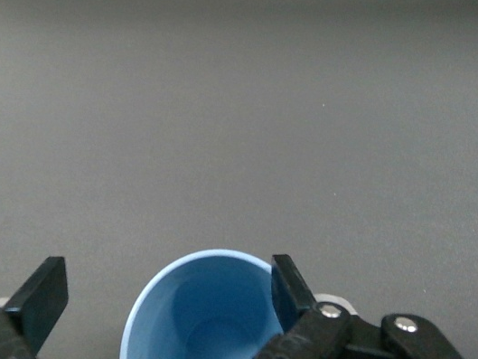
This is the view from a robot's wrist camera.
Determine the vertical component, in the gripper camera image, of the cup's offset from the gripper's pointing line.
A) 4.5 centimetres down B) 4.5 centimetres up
A)

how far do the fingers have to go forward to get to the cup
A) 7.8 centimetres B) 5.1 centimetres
B)

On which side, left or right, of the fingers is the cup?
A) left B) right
B)

